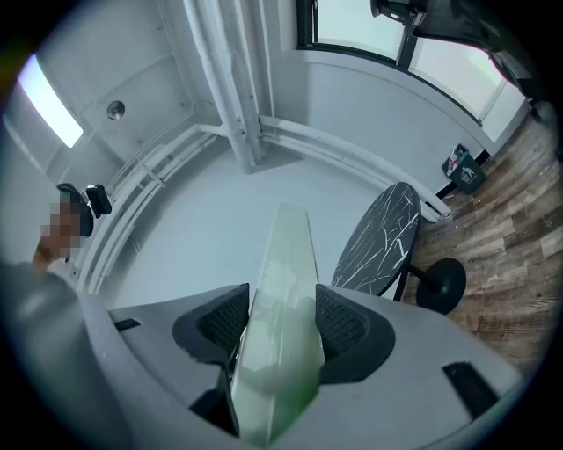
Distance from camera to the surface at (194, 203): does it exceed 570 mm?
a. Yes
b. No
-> a
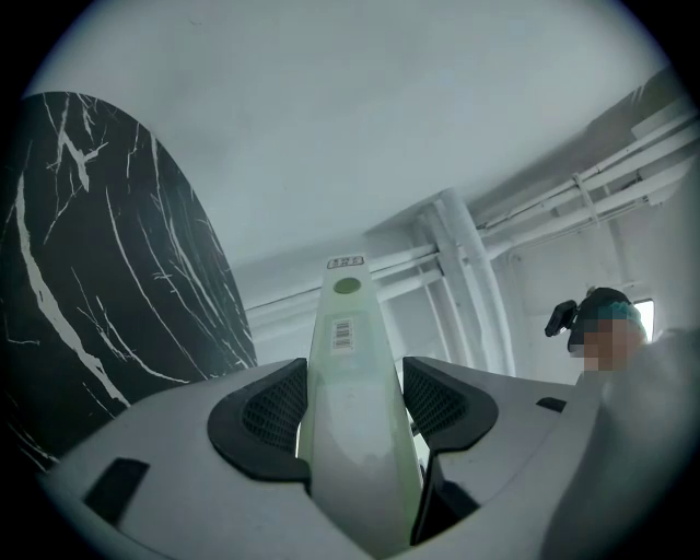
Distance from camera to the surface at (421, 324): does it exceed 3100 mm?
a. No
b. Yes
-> a
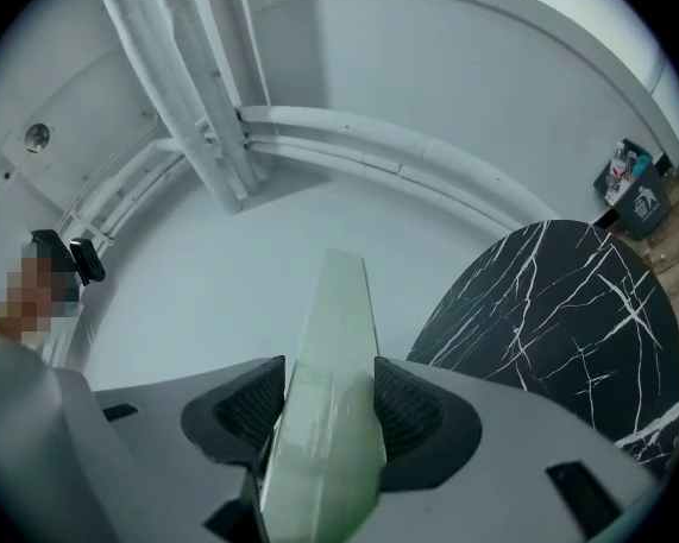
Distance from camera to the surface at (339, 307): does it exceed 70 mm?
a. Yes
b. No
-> a
